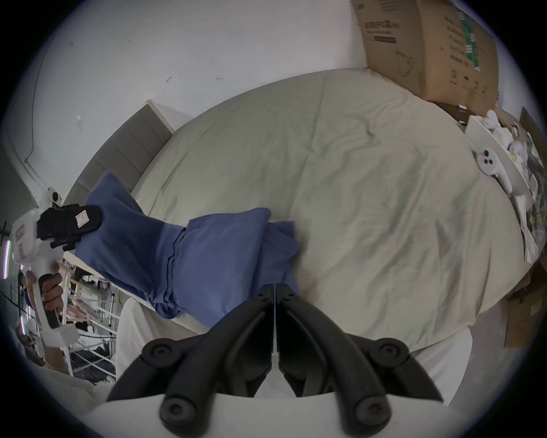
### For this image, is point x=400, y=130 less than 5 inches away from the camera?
no

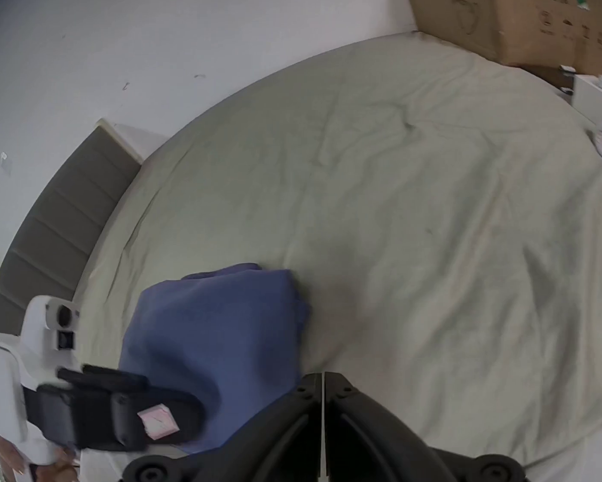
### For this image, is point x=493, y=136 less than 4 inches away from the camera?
no

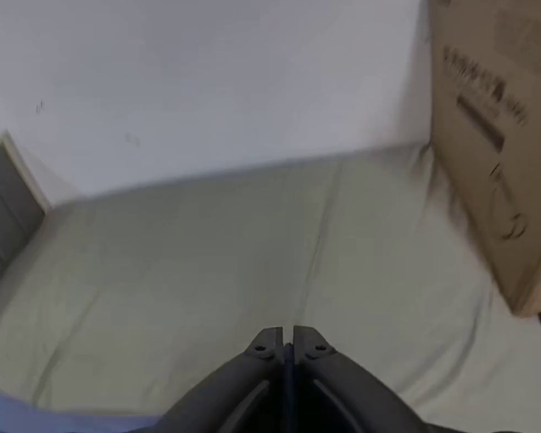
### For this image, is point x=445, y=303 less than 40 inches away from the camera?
yes

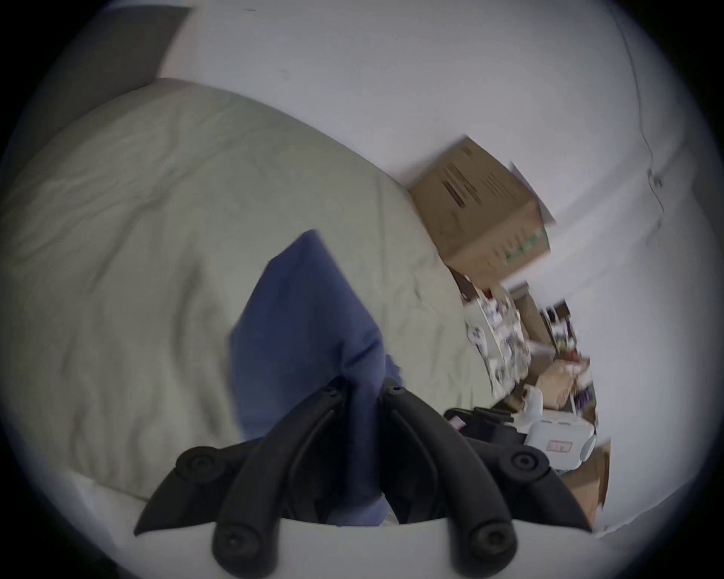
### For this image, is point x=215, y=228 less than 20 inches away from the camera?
yes

